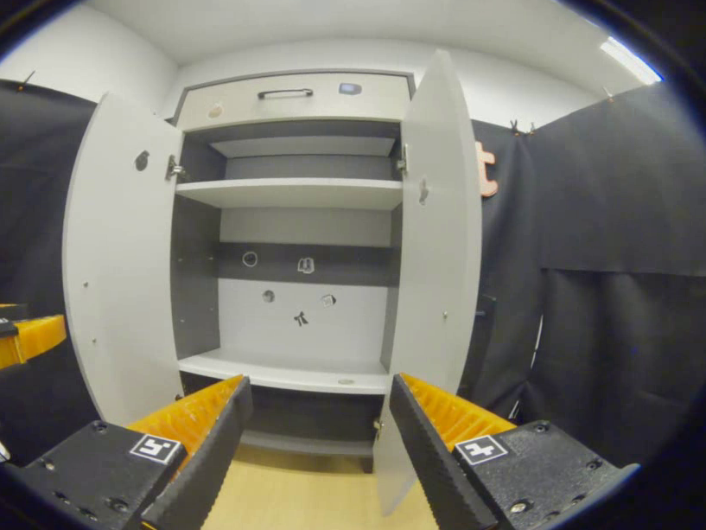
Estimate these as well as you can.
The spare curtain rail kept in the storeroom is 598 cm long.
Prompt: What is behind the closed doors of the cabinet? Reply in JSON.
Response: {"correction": "The cabinet doors are not closed; both are open, showing shelves inside."}

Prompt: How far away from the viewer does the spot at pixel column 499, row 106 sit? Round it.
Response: ~105 cm

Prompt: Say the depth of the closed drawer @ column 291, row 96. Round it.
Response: ~47 cm

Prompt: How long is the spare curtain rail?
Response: The spare curtain rail is 598 cm long.

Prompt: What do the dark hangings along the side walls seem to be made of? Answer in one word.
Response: Fabric

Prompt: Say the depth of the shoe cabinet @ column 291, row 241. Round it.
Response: ~80 cm

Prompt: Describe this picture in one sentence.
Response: A gripper with black and orange fingers faces a pale cabinet with shelves and a few stickers, in a space lined with dark curtains.

